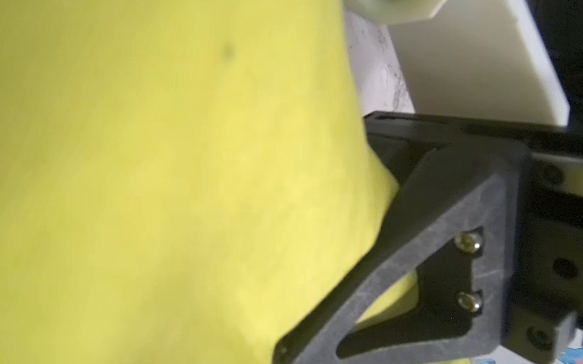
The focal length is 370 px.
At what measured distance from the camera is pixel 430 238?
0.331 ft

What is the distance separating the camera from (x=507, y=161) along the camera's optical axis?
0.109 metres

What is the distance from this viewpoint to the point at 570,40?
149mm

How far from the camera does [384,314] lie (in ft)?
0.374

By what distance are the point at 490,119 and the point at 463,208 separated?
0.150ft

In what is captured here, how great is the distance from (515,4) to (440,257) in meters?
0.065

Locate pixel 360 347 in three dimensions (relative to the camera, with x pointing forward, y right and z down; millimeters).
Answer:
(101, 19, 43)

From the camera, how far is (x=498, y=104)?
12.8 cm

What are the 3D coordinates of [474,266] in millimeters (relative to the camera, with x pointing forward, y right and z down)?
(112, 53, 24)

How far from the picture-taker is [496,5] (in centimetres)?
9.5

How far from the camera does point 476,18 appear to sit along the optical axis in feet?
0.331

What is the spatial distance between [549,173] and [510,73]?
0.098 ft

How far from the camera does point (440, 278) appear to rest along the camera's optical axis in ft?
0.394

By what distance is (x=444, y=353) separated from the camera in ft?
0.378

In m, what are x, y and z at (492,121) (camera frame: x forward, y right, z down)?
(0.130, 0.066, -0.018)
